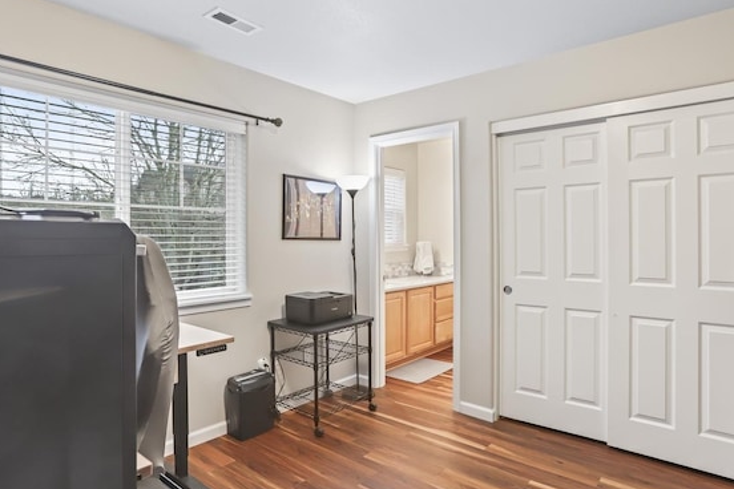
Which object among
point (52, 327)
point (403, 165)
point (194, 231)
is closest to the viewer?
point (52, 327)

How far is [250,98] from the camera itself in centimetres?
320

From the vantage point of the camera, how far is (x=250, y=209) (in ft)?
10.5

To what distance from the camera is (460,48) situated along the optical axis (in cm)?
285

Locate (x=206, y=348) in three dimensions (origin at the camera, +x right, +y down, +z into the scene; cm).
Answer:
(-79, 51, 218)

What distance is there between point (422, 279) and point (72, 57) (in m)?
3.84

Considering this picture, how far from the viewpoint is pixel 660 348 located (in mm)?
2720

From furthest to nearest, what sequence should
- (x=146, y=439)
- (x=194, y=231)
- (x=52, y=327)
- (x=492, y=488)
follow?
(x=194, y=231) > (x=492, y=488) > (x=146, y=439) > (x=52, y=327)

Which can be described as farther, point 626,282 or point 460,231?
point 460,231

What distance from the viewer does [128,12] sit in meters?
2.30

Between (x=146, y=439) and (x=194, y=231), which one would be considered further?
(x=194, y=231)

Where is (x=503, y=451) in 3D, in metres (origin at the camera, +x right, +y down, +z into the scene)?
(0.84, 1.28, 2.86)

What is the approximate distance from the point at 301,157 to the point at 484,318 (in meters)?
1.89

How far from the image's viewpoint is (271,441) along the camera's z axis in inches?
116

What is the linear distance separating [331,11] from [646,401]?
2897 mm

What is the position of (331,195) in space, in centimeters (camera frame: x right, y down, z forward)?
(-31, -42, 384)

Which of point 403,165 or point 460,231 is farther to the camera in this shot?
point 403,165

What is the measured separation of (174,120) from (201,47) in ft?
1.61

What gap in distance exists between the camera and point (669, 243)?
2.67 meters

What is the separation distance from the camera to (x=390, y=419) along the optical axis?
3.36 meters

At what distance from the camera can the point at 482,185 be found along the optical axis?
331cm

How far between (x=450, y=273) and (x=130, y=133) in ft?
13.3

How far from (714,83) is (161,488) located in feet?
10.4
